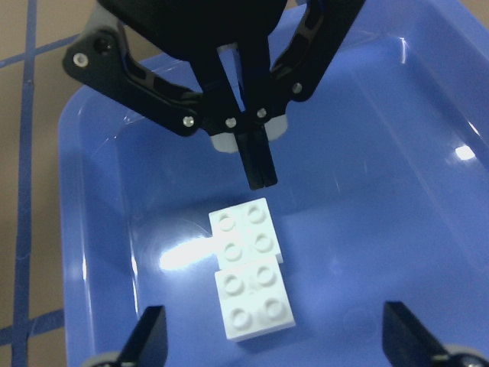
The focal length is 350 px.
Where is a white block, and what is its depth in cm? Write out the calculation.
Location: (254, 300)
Endpoints: (242, 265), (262, 334)
Size in the image = sqrt((262 - 242)^2 + (334 - 265)^2) = 72 px
Physical size: about 3.3 cm
Depth = focal length * physical size / size in the image = 350 * 3.3 / 72 = 16.0 cm
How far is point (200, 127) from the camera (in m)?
0.16
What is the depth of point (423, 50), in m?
0.24
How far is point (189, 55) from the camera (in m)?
0.14
